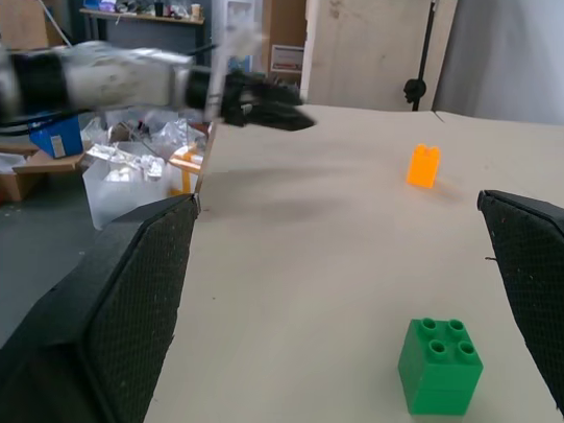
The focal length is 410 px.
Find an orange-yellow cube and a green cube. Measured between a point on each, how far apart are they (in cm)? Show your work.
Orange-yellow cube: at (424, 165), depth ~ 50.3 cm
Green cube: at (442, 365), depth ~ 20.5 cm
Gap across the image ~ 12.3 cm
Depth gap = 50.3 - 20.5 = 29.8 cm
Distance = sqrt(gap across the image**2 + depth gap**2) = sqrt(12.3**2 + 29.8**2) = 32.2 cm
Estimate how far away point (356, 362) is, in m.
0.253
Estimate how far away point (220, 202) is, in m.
0.415
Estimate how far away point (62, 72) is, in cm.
36.2
